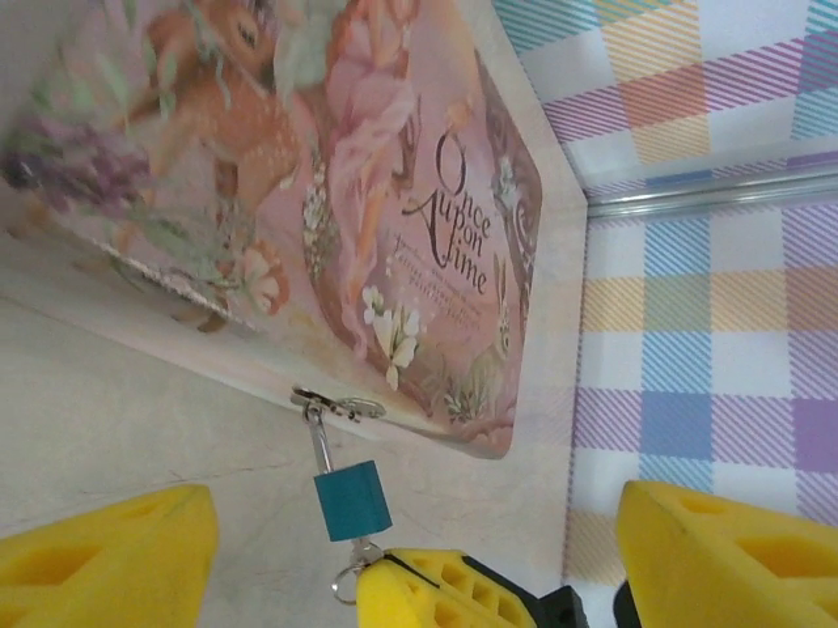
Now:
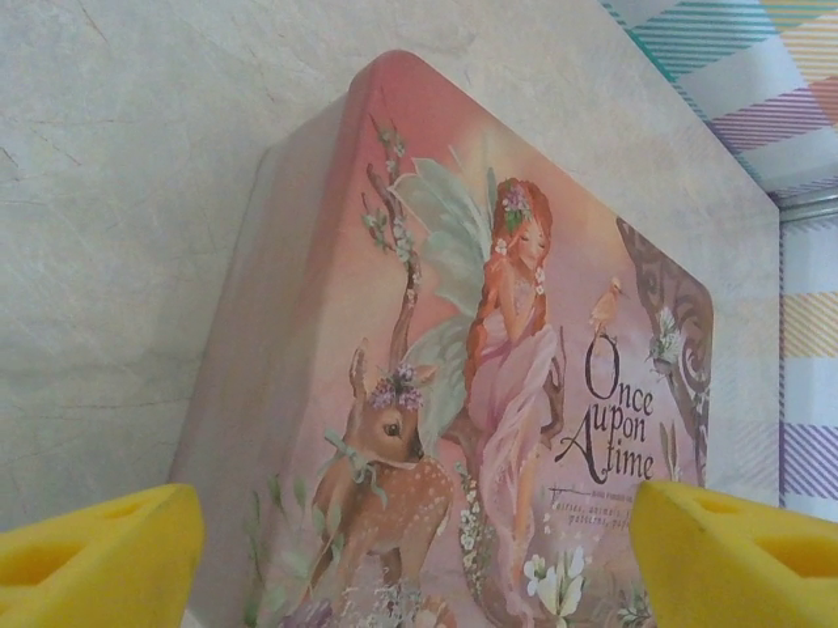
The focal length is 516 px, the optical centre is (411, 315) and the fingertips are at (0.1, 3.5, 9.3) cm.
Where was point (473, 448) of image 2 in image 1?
[326, 131]
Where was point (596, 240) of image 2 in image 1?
[456, 50]
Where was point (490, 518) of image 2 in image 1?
[335, 216]
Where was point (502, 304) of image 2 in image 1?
[370, 21]
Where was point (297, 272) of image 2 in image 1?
out of view
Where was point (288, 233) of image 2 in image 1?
out of view
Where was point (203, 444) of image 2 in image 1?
out of view
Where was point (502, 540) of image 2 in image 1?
[344, 247]
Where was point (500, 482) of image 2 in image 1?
[349, 189]
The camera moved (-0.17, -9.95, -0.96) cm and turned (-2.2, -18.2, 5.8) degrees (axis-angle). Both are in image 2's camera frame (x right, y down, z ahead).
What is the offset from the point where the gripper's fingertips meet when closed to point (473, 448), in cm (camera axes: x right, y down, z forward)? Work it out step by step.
Same point in image 1: (326, 131)
Lens distortion: small
With the camera's turn undone = (326, 131) rotated by (2.2, 18.2, -5.8) degrees = (472, 111)
Disparity in y = 111 - 448 = -337 px
Pixels from centre = 111 - 315 = -204 px
Depth = (focal length * move down - pixels from centre * move ahead) / disparity = (516 * (-9.95) - (-204) * (-0.96)) / (-337) = (-5134.2 - 195.84) / (-337) = -5330.04 / (-337) = 15.8 cm
Right of the camera = (x - centre x) * depth / focal length = (473 - 411) * 15.8 / 516 = 1.9 cm
Down from the camera = (y - centre y) * depth / focal length = (448 - 315) * 15.8 / 516 = 4.1 cm
From the fingertips = (right, down, depth) - fingertips = (1.9, 4.1, 15.8) - (0.1, 3.5, 9.3) = (1.8, 0.6, 6.5) cm
Between the fingers? no
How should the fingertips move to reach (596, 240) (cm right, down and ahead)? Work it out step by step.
Same point in image 1: (456, 50)
Lens distortion: small
With the camera's turn undone = (456, 50) rotated by (2.2, 18.2, -5.8) degrees = (603, -9)
Disparity in y = -9 - 240 = -249 px
Pixels from centre = -9 - 315 = -324 px
Depth = (focal length * move down - pixels from centre * move ahead) / disparity = (516 * (-9.95) - (-324) * (-0.96)) / (-249) = (-5134.2 - 311.04) / (-249) = -5445.24 / (-249) = 21.9 cm
Right of the camera = (x - centre x) * depth / focal length = (596 - 411) * 21.9 / 516 = 7.9 cm
Down from the camera = (y - centre y) * depth / focal length = (240 - 315) * 21.9 / 516 = -3.2 cm
From the fingertips = (right, down, depth) - fingertips = (7.9, -3.2, 21.9) - (0.1, 3.5, 9.3) = (7.8, -6.7, 12.6) cm
Between the fingers? no
